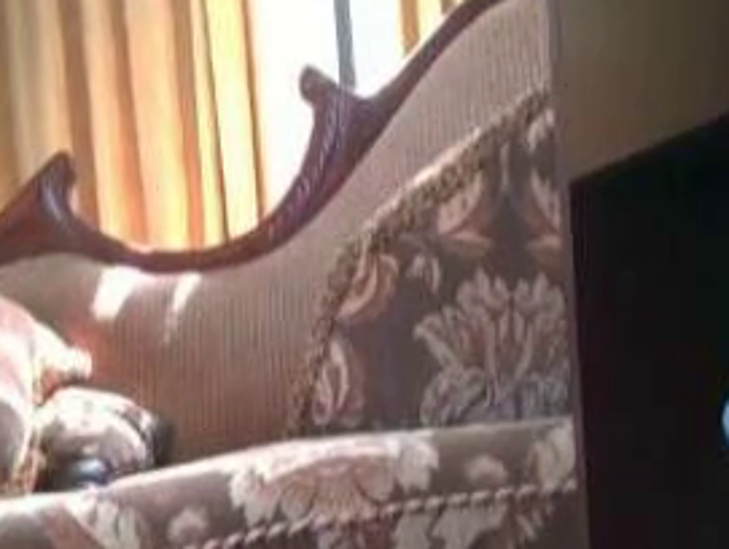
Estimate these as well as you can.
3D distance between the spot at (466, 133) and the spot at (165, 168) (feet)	3.3
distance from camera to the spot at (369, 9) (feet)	8.1
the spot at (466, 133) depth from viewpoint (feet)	6.0
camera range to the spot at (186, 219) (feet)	8.1
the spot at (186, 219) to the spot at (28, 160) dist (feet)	1.6
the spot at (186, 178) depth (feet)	8.1
